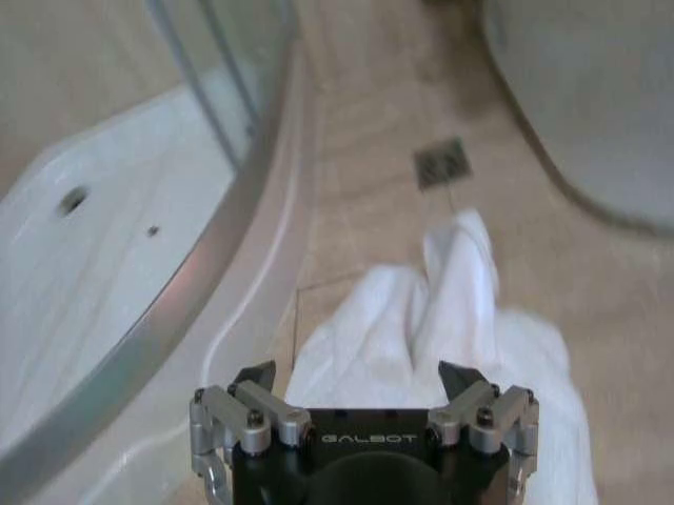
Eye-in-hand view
**Question:** Is point <278, 430> in excess of 20 cm from the lens? True or false?
**Answer:** False

**Question:** How far from the camera would you say point <425, 435> is?
**Answer:** Roughly 13.0 cm

**Question:** Identify whichever of point <291, 432> and point <103, 148> lies farther from the camera.
**Answer:** Point <103, 148>

